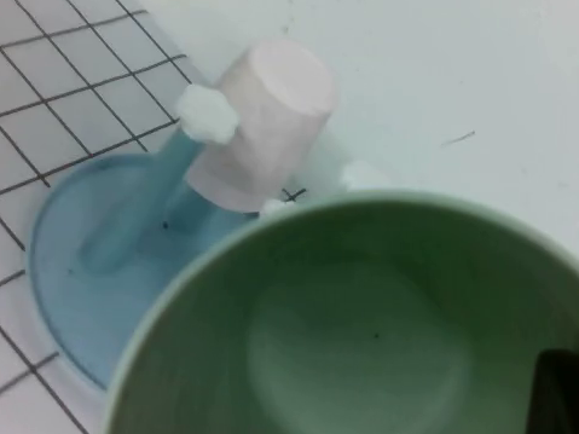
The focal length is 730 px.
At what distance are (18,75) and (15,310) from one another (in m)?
0.195

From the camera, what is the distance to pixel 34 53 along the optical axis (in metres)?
0.556

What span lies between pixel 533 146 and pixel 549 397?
0.409 meters

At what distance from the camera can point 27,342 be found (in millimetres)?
421

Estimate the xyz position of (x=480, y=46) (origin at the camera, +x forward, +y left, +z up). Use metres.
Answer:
(0.484, -0.127, 0.114)

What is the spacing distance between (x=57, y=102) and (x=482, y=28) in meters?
0.307

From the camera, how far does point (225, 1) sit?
0.594 m

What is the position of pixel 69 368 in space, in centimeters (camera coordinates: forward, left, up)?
(42.4, 12.6, -8.6)

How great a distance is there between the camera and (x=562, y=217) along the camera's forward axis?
0.493 meters

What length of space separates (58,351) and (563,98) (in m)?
0.345

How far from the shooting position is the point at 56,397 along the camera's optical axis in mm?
410

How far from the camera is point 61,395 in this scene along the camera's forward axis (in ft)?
1.352

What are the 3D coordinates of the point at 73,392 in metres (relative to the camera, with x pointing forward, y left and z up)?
(0.416, 0.121, -0.098)

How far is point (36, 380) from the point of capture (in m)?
0.410

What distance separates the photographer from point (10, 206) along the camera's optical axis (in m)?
0.470

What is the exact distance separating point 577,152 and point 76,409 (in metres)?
0.343

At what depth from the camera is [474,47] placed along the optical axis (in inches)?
19.17

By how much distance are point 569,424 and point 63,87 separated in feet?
1.707
